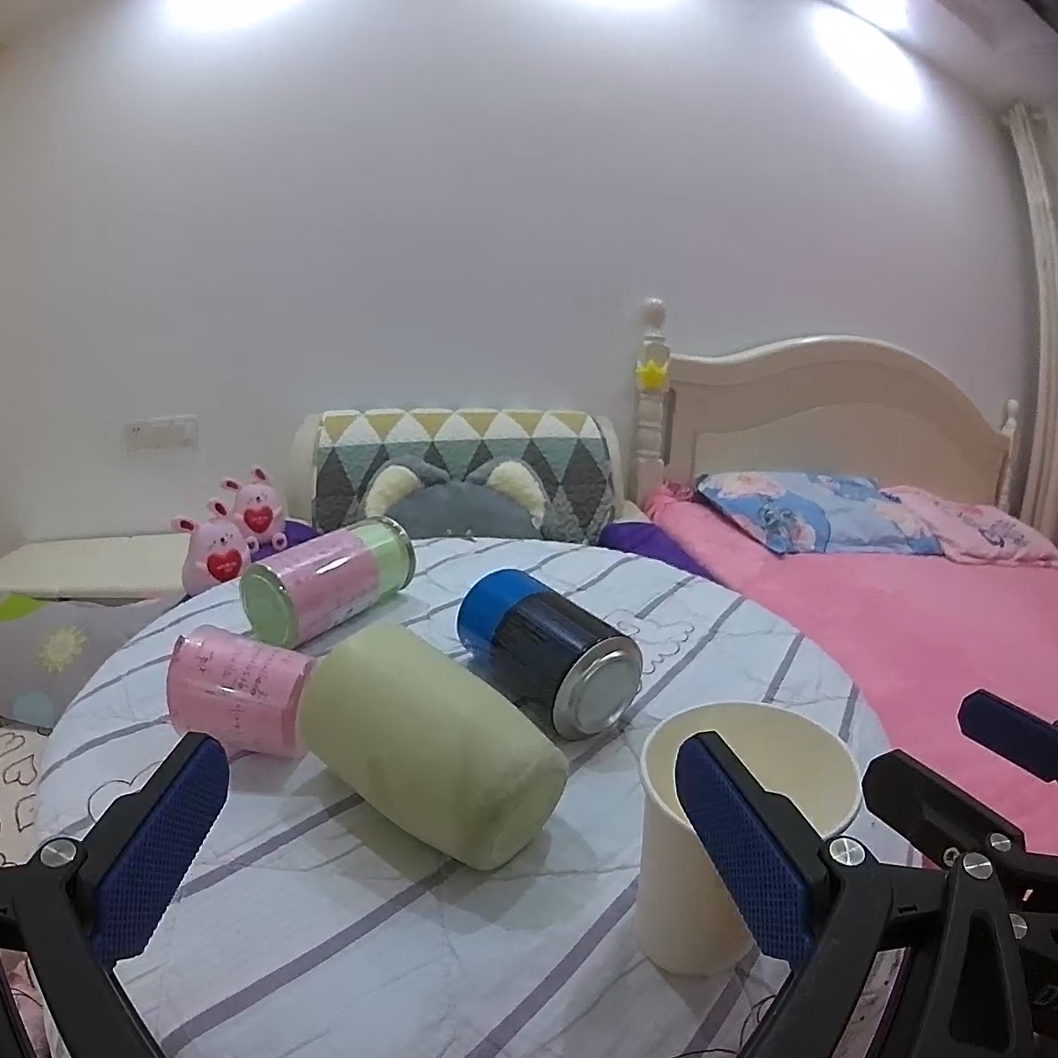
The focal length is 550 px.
**Question:** If the robot finishes with the blue can at <549, 662> and moves on to the pink can at <236, 689>, is its sideways motion in the image to the left or right?
**Answer:** left

**Question:** Suppose two copies of the pink can at <236, 689> slid sideways at the same speed in opposite directions. Which way, left or right, is the one that exits the photo first going?
**Answer:** left

**Question:** Sliding the blue can at <549, 662> toward the pink-green can at <329, 592>? Push it right or left, as the camera sees it?
**Answer:** left

**Question:** To get rid of the pink-green can at <329, 592> with a single half-width crop, which side should I cut away, right or left?
**Answer:** left

**Question:** If you moved straight from the lens to each object at the same pace, which trip, to the pink can at <236, 689> or the pink-green can at <329, 592>, would be slower?
**Answer:** the pink-green can

**Question:** Does the pink-green can at <329, 592> fall short of being as far from the camera as the pink can at <236, 689>?
**Answer:** no

